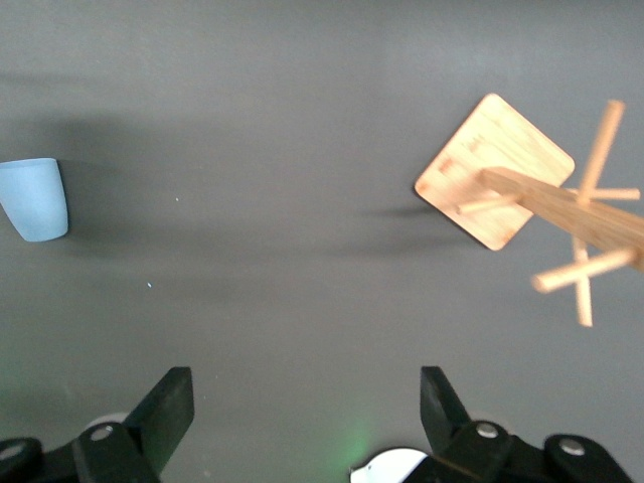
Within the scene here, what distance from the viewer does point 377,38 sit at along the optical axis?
491 millimetres

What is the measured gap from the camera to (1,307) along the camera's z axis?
635mm

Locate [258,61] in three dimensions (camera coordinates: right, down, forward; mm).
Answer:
(-87, -236, 505)

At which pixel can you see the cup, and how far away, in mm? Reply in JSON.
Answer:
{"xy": [35, 198], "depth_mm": 538}

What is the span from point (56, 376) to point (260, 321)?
38.3 cm

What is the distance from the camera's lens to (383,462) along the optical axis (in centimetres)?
67.4

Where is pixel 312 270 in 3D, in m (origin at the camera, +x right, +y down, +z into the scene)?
(-0.019, 0.041, 0.592)

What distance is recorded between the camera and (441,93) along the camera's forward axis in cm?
50.7

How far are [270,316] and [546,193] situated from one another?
1.389 feet

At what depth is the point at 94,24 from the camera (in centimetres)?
49.8

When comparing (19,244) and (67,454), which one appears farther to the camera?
(19,244)

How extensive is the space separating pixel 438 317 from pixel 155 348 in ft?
1.53

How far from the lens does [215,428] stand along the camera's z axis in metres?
0.69

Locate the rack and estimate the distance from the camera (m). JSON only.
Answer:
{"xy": [523, 192], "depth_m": 0.407}

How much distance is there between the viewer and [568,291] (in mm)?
586

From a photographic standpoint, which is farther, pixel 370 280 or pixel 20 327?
pixel 20 327

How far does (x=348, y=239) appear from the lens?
57.4 centimetres

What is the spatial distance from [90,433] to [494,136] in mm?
534

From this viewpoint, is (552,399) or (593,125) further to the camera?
(552,399)
